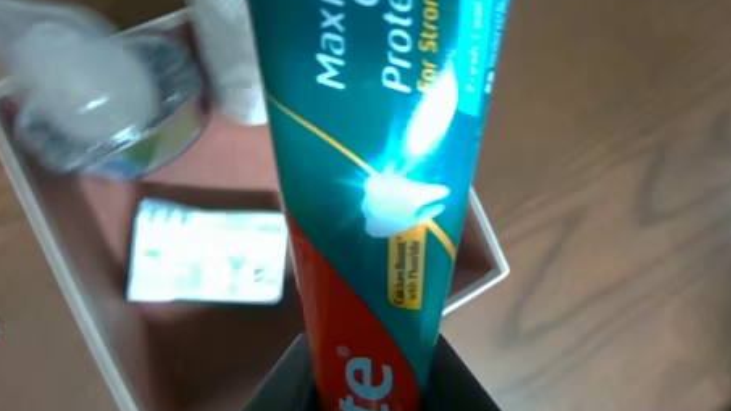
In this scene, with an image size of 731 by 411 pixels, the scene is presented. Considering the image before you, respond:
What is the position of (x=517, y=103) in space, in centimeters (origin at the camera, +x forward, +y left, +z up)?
(38.1, -11.1, 7.5)

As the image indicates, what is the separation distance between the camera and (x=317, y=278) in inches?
2.52

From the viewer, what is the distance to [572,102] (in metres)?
0.390

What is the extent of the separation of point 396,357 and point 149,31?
0.741 ft

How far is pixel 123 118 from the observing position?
21.2 centimetres

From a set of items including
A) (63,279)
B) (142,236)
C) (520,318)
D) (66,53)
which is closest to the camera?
(66,53)

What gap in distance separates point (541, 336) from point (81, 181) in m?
0.321

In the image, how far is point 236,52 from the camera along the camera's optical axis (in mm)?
200

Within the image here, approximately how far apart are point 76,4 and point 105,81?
7.18 inches

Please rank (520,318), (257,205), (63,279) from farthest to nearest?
(520,318), (257,205), (63,279)

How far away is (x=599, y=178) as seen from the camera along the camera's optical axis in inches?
15.44

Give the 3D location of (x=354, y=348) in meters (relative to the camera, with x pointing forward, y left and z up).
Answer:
(0.067, 0.001, -0.018)

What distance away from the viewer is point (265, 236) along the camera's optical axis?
309 mm

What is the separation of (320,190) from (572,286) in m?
0.365

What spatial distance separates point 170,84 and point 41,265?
0.531ft

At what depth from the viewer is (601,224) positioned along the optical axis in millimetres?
391

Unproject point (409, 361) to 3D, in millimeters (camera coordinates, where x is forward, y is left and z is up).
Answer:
(68, -6, -20)

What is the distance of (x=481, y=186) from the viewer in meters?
0.372

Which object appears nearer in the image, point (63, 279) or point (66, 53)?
point (66, 53)

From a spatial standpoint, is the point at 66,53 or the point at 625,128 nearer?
the point at 66,53

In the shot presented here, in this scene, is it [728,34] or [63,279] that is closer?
[63,279]

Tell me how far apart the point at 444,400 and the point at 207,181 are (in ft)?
0.935

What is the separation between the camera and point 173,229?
0.298 metres
